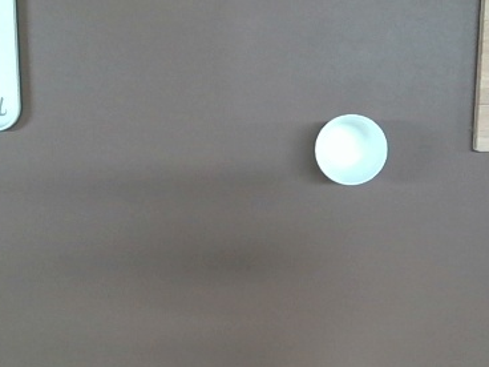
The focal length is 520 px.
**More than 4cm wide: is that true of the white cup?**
Yes

